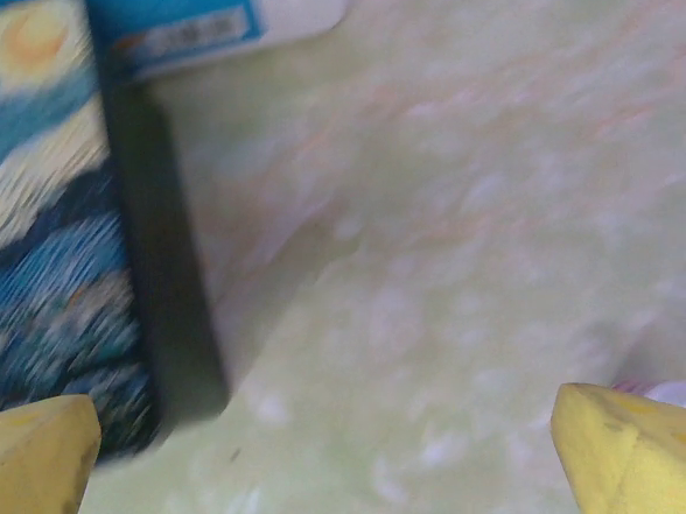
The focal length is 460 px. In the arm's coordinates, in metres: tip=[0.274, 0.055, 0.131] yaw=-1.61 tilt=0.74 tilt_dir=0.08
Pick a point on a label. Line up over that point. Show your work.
Label: pixel (184, 34)
Spot straight below the gripper: (353, 390)
Offset right in the image ≈ -0.076 m
Offset up in the image ≈ 0.172 m
Image right, in the arm's axes = (cos(yaw), sin(yaw)) = (cos(-1.61), sin(-1.61)) = (-0.039, -0.999)
Image up, in the arm's axes = (-sin(yaw), cos(yaw)) = (0.999, -0.039)
Move = offset right × image right + offset up × image up = -0.076 × (-0.039, -0.999) + 0.172 × (0.999, -0.039) = (0.175, 0.069) m
Target = tip + move = (0.274, 0.055) + (0.175, 0.069) = (0.449, 0.124) m
Length of the move = √(0.175² + 0.069²) = 0.188 m
Lined up already (within 0.02 m)? 0.188 ≥ 0.02, so no
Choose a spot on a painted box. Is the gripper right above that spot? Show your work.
Painted box: pixel (33, 246)
Spot straight below the gripper: (353, 390)
Offset right in the image ≈ -0.100 m
Offset up in the image ≈ 0.049 m
Image right, in the arm's axes = (cos(yaw), sin(yaw)) = (cos(-1.61), sin(-1.61)) = (-0.039, -0.999)
Image up, in the arm's axes = (-sin(yaw), cos(yaw)) = (0.999, -0.039)
Move = offset right × image right + offset up × image up = -0.100 × (-0.039, -0.999) + 0.049 × (0.999, -0.039) = (0.053, 0.098) m
Target = tip + move = (0.274, 0.055) + (0.053, 0.098) = (0.327, 0.153) m
Length of the move = √(0.053² + 0.098²) = 0.111 m
Lined up (within 0.02 m)? 0.111 ≥ 0.02, so no
